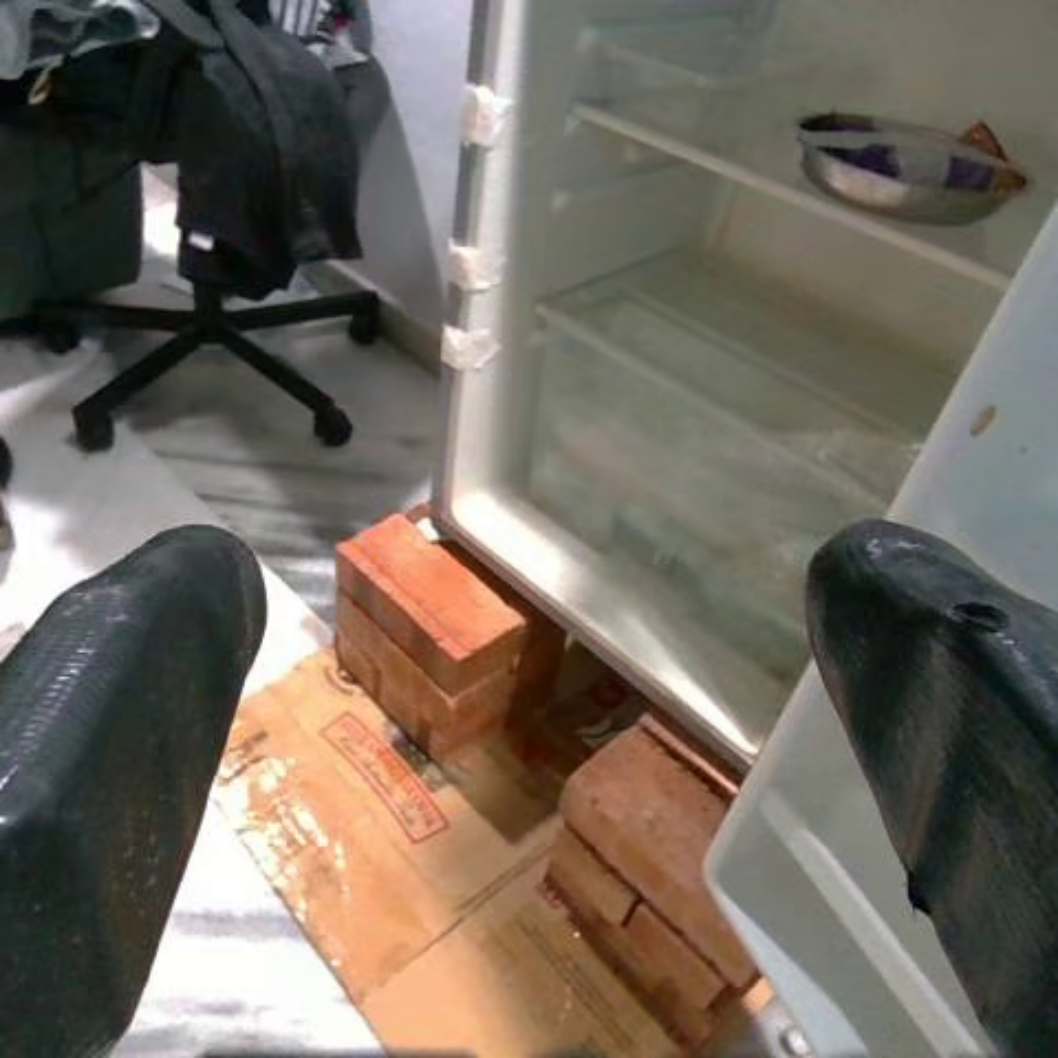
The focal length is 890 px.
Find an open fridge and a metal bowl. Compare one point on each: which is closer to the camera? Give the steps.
Open fridge: pixel (719, 417), depth: about 72.9 cm
Metal bowl: pixel (900, 166), depth: about 58.6 cm
Comparison: 58.6 < 72.9
Closer to the camera: metal bowl
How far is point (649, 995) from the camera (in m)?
0.806
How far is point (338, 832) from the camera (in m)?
0.910
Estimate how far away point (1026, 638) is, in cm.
7.1
